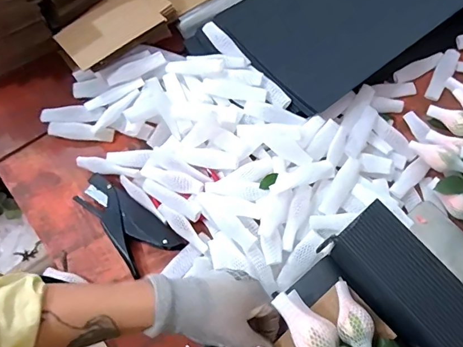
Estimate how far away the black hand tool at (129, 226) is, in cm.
54.0
